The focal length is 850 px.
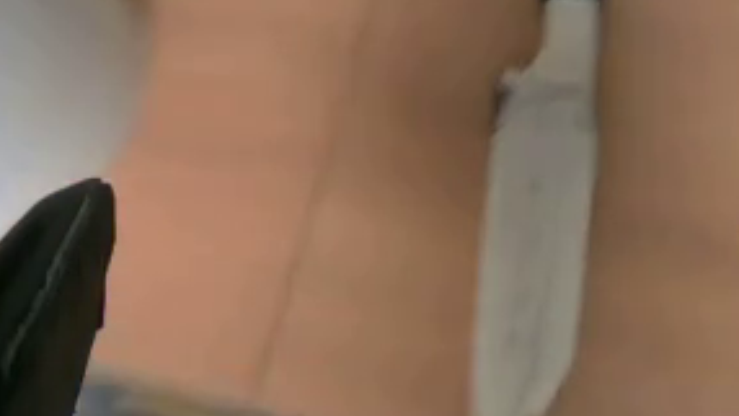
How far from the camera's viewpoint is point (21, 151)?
34.3cm

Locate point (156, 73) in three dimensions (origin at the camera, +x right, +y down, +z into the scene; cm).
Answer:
(-10.3, -6.5, 40.5)

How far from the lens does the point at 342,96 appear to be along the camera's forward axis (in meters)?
0.387

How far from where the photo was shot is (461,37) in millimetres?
390

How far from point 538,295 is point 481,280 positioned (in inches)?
0.97

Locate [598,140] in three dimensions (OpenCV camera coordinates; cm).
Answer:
(9.8, -2.9, 36.2)

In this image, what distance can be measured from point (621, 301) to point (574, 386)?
4.0 cm

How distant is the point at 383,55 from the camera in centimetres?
39.1

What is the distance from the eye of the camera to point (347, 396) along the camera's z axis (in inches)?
13.34

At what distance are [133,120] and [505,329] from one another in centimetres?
19.9

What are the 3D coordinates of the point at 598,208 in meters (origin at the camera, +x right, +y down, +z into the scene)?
(0.095, 0.000, 0.351)

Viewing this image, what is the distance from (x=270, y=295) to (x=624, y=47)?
7.53 inches

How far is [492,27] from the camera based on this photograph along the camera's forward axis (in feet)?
1.275

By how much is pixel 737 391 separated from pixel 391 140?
6.90 inches

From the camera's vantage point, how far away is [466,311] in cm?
34.3

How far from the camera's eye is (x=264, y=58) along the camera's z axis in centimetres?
40.0

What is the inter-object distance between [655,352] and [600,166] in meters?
0.081

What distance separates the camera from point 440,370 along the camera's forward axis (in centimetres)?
33.7
